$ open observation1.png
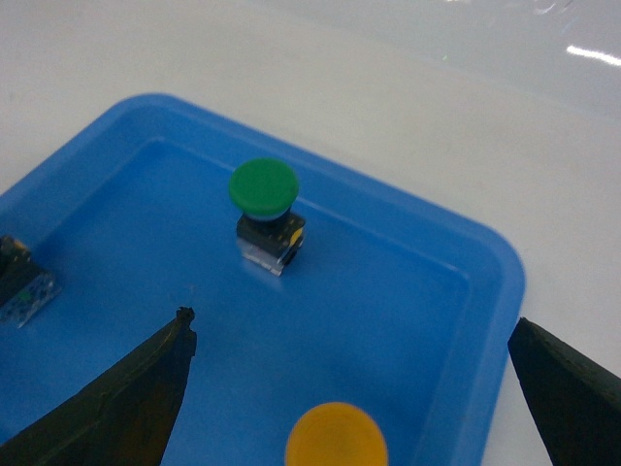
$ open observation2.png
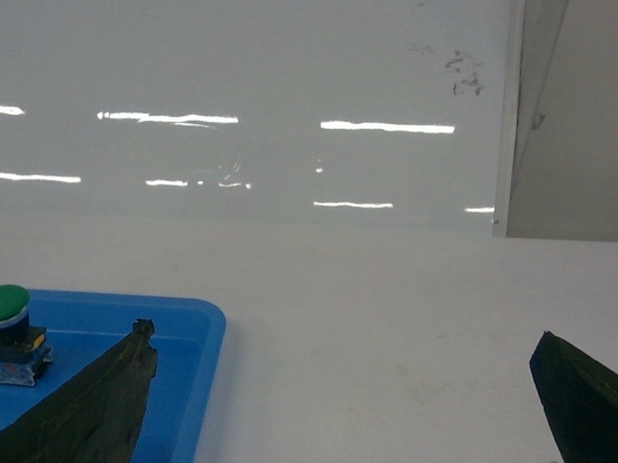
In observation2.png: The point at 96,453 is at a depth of 8 cm.
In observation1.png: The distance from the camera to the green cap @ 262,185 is 21 cm.
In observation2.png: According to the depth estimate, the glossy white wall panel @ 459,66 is 62 cm from the camera.
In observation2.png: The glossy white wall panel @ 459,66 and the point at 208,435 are 54 cm apart.
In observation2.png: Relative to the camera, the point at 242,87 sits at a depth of 61 cm.
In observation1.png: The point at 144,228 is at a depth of 29 cm.
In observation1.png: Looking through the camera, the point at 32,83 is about 38 cm away.
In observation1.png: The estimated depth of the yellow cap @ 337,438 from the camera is 15 cm.
